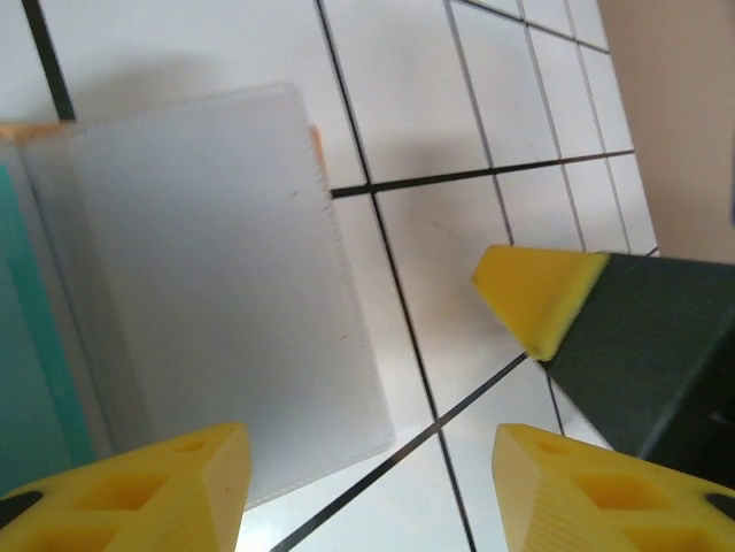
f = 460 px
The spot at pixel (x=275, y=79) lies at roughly 156 millimeters from the camera.
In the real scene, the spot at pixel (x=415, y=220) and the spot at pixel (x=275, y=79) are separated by 80 millimeters, point to point.
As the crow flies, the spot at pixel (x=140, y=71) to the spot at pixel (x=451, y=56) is 169 millimeters.
